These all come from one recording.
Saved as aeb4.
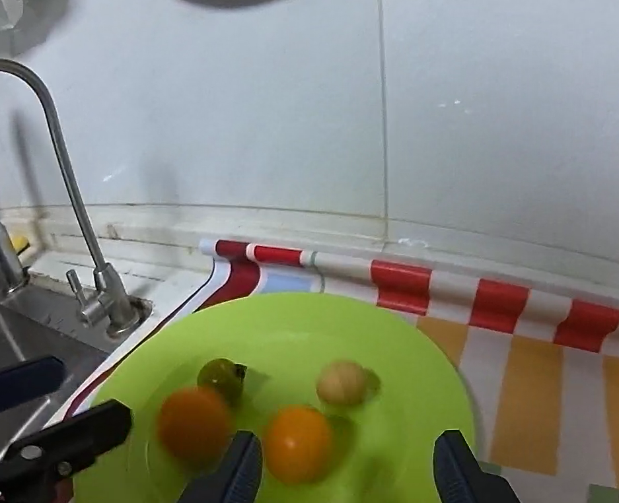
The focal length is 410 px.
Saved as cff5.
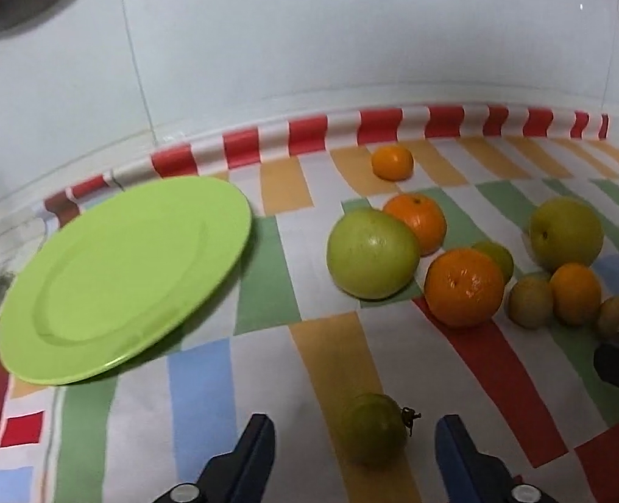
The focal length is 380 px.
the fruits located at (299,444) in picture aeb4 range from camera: 6.5 inches
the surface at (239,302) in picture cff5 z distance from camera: 8.5 inches
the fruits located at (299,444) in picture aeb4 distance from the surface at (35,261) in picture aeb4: 20.5 inches
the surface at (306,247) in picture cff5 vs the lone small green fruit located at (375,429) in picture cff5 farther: The surface at (306,247) in picture cff5
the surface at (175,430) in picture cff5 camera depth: 6.0 inches
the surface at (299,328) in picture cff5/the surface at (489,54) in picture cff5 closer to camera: The surface at (299,328) in picture cff5
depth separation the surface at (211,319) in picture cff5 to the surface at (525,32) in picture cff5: 5.2 inches
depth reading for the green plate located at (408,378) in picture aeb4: 8.4 inches
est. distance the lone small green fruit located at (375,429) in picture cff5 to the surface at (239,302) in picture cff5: 4.7 inches
